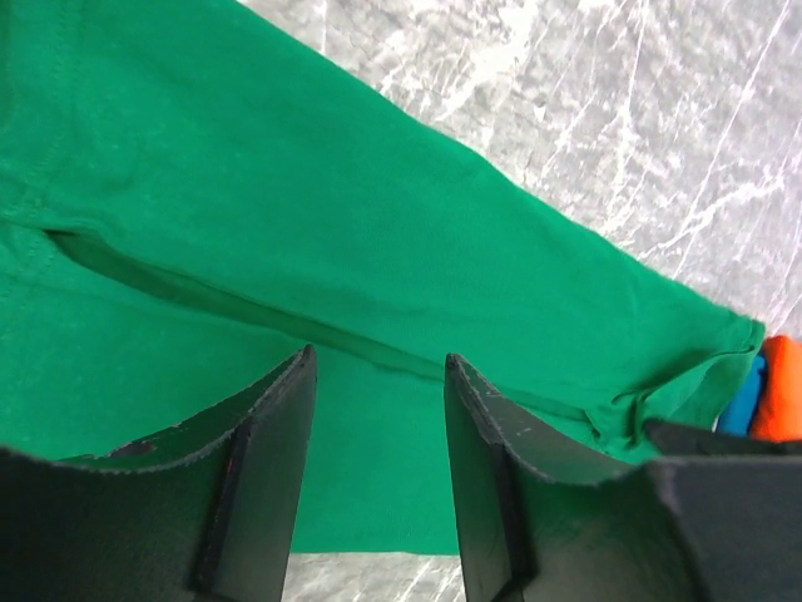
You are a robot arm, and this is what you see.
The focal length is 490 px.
Prompt: Align with the green cloth at column 218, row 206: left or right?
Response: left

Prompt: Distance from the jaw tips to the green cloth at column 218, row 206 along the approach axis? Measure in cm. Leave out the unit.
Response: 8.4

